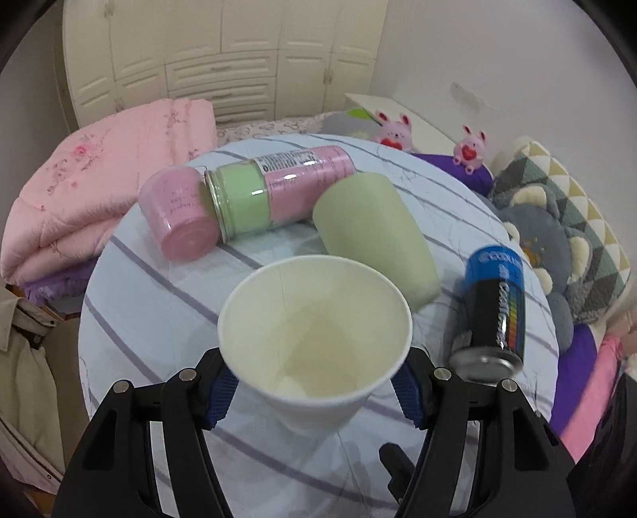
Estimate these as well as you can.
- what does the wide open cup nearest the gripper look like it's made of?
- it looks like it's made of paper.
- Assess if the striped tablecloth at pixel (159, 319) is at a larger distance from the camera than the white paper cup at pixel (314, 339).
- yes
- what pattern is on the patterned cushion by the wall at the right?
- triangles
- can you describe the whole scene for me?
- a gripper is reaching toward a white cup on a round table that also holds pink and green cups and a dark can with a blue end. behind the table there's a folded pink quilt, a row of white cabinets and some plush toys and cushions. it looks like a bedroom.
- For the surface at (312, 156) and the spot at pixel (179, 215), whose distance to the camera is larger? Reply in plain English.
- Probably the surface at (312, 156).
